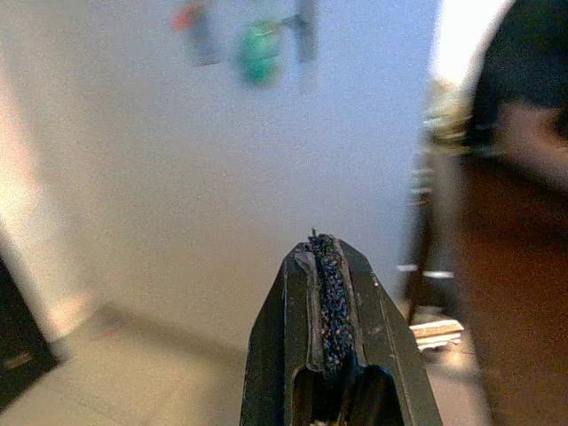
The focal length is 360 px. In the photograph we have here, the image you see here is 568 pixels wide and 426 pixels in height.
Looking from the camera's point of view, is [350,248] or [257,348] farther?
[350,248]

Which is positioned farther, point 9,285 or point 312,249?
point 9,285

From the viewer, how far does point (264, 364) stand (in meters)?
0.068

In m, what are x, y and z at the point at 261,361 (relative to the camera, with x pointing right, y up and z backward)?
(-0.004, -0.029, -0.069)

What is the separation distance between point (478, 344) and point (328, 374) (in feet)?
0.907

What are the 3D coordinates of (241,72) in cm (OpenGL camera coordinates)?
(-7.0, 22.7, -59.7)

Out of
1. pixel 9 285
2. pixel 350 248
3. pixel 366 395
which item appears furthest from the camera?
pixel 9 285

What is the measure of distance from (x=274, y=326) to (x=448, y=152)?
0.721 m

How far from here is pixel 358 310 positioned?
0.246 feet

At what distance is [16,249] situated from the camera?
2.880 ft

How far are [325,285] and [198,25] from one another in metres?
0.634

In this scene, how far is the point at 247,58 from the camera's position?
1.924ft

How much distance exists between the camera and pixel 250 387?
0.220 feet

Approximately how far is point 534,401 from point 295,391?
254mm

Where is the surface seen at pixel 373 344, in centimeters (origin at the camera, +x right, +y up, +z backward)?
(1.7, -2.6, -6.8)

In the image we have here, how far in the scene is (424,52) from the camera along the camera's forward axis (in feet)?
1.609

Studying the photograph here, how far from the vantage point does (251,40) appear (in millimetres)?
577

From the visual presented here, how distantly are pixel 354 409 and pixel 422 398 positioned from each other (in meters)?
0.013

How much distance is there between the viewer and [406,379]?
66 millimetres

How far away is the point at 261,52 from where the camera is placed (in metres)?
0.576

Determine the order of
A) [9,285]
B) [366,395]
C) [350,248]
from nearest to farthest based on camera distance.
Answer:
1. [366,395]
2. [350,248]
3. [9,285]

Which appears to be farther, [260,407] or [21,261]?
[21,261]

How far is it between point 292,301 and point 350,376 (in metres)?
0.019
